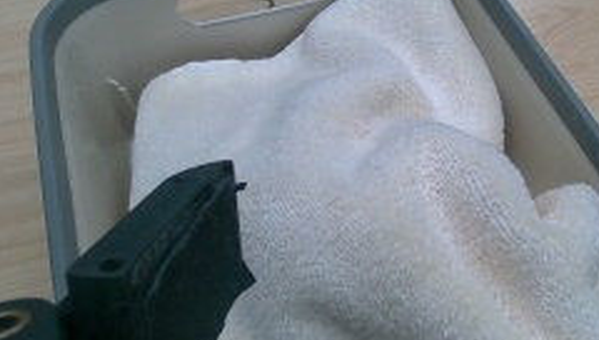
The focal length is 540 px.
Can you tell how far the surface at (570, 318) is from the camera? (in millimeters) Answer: roughly 138 millimeters
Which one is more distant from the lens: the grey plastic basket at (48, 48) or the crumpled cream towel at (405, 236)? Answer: the grey plastic basket
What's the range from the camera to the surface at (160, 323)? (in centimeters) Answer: roughly 7.2 centimeters
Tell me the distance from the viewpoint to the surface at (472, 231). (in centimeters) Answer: roughly 14.9 centimeters
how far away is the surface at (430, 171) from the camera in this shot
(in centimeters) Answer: roughly 16.1 centimeters
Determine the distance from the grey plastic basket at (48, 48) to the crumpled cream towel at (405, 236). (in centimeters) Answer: roughly 16.2 centimeters
